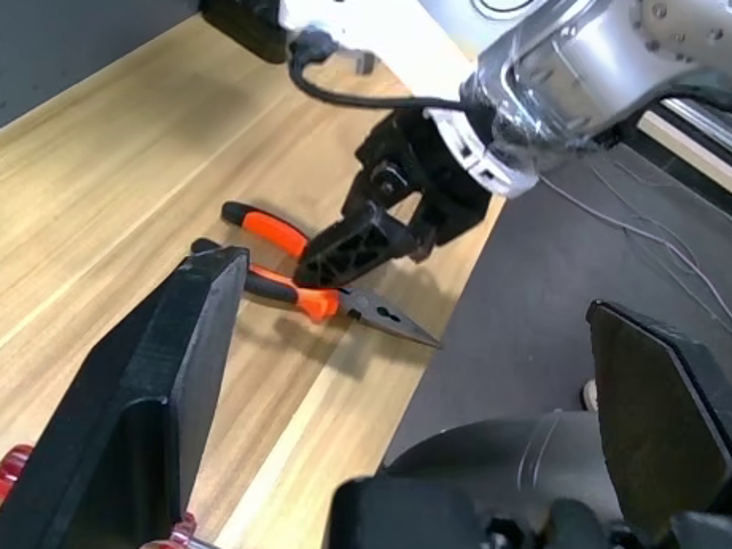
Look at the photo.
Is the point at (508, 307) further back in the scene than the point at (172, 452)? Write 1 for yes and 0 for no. 1
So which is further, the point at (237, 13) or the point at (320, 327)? point at (237, 13)
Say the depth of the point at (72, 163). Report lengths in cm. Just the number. 40.3
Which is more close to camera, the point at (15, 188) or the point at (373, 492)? point at (373, 492)
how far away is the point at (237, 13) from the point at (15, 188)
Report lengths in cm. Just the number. 21.7
